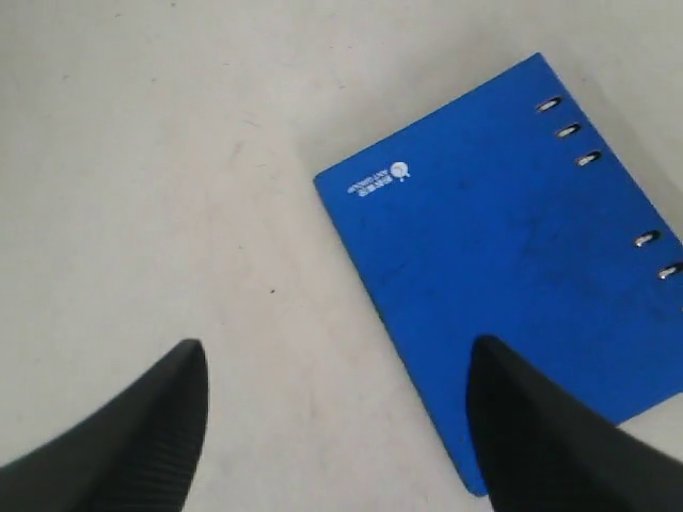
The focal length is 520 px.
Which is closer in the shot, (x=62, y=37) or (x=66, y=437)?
(x=66, y=437)

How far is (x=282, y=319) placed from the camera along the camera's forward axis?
0.991ft

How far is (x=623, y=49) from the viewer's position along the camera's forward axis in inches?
12.76

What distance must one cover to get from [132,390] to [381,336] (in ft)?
0.686

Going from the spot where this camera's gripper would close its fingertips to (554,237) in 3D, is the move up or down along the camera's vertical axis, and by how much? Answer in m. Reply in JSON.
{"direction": "up", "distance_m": 0.030}

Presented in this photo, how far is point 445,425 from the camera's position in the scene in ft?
0.869

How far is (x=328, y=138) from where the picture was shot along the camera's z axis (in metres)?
0.334

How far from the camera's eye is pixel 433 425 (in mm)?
269

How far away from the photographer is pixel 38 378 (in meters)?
0.311

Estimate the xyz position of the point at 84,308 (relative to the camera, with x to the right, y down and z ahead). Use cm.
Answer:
(-15.5, 4.5, 32.2)

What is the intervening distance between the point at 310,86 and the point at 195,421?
0.907 ft

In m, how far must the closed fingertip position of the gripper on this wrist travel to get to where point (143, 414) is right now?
0.047

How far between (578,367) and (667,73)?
188 mm

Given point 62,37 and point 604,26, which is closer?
point 604,26

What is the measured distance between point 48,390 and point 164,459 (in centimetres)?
26.2

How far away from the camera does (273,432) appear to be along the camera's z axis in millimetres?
283

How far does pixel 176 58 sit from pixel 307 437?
0.267m

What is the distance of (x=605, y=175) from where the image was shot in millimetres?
282

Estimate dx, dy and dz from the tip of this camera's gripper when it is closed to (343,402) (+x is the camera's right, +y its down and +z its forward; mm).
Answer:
(2, 58, 163)

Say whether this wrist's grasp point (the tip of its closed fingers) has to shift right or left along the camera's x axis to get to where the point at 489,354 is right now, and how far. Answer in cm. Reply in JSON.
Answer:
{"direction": "right", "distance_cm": 3.0}

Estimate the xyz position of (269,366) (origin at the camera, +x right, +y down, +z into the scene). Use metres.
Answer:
(-0.040, 0.074, 0.295)

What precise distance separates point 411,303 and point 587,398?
0.309 feet

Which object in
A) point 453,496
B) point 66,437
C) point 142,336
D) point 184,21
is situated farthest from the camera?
point 184,21

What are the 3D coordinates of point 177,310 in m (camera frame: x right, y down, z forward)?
(-0.096, 0.045, 0.313)

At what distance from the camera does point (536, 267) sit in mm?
274

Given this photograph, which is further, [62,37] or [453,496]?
[62,37]

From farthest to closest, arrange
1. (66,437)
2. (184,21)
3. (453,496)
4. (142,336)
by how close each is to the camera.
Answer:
(184,21), (142,336), (453,496), (66,437)
